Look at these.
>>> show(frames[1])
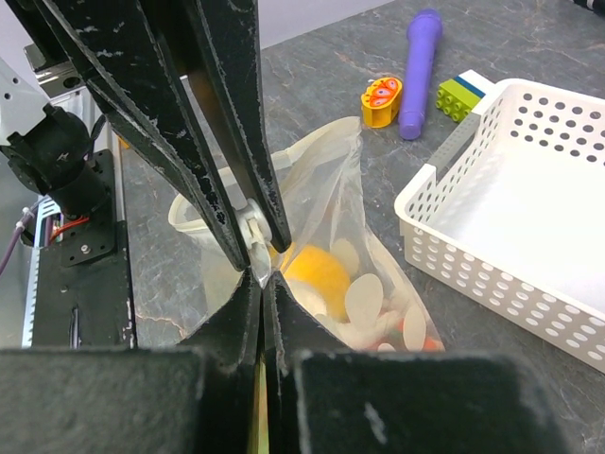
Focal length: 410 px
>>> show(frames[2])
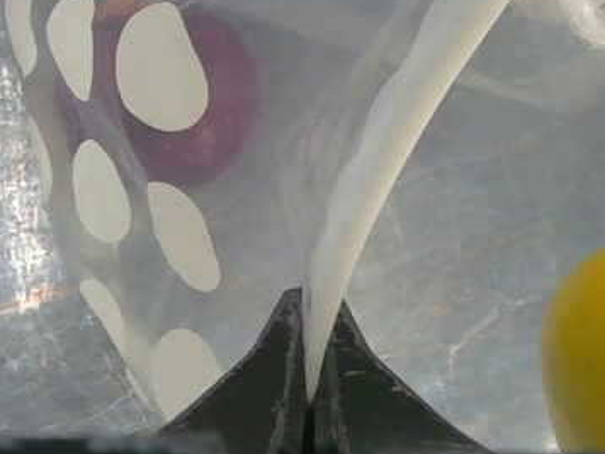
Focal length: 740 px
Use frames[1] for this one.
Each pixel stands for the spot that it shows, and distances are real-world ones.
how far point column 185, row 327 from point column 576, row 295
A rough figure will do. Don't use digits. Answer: Thirty-six centimetres
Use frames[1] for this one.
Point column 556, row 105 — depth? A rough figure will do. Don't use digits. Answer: Forty-one centimetres
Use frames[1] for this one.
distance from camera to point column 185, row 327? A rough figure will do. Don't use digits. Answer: Forty-one centimetres
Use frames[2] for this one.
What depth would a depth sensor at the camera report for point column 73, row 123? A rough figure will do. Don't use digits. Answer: Thirty centimetres
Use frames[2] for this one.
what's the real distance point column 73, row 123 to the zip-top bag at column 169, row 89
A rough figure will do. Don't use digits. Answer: Five centimetres
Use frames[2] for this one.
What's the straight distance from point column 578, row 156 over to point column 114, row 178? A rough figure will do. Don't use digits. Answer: Twenty-three centimetres
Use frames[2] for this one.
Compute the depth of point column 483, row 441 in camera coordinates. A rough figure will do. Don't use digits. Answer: Forty-one centimetres
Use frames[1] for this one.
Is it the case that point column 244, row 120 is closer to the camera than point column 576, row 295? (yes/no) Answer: Yes
